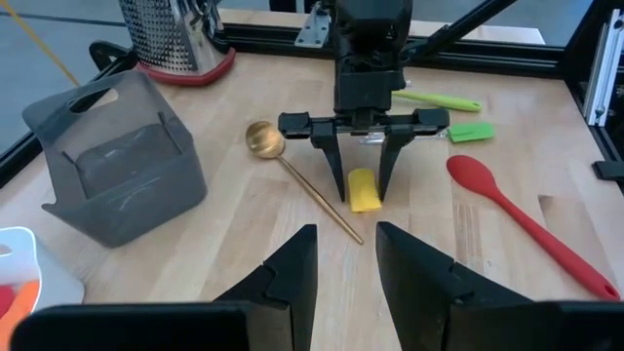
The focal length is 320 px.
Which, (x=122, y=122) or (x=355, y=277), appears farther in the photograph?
(x=122, y=122)

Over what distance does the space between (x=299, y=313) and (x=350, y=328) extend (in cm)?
22.7

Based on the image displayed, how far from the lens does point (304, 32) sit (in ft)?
1.855

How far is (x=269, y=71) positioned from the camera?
1.733 feet

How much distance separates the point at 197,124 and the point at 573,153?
492 mm

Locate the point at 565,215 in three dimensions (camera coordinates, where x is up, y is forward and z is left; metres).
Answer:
(-0.039, 0.329, -0.265)

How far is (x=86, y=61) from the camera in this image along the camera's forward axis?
7.260 ft

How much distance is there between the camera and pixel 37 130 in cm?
35.2

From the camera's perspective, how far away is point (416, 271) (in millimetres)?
71

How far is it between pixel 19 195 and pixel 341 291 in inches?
15.47

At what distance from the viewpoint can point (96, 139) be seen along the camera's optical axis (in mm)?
414

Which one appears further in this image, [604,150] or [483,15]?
[483,15]

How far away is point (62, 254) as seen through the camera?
319 mm

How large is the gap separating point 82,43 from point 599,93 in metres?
3.085

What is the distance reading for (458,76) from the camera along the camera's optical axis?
19.75 inches

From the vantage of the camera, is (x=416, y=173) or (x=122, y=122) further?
(x=122, y=122)

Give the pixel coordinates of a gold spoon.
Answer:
(292, 171)

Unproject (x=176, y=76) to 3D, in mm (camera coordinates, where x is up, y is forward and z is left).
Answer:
(162, 495, 217)
